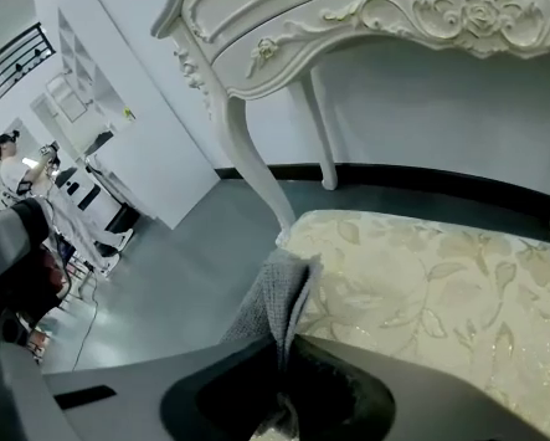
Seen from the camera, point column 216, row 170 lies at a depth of 150.2 cm.
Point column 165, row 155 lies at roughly 122.4 cm from the camera.
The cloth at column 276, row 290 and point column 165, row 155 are 145.8 cm apart.
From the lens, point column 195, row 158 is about 137.5 cm away.
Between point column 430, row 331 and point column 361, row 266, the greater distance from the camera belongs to point column 361, row 266.
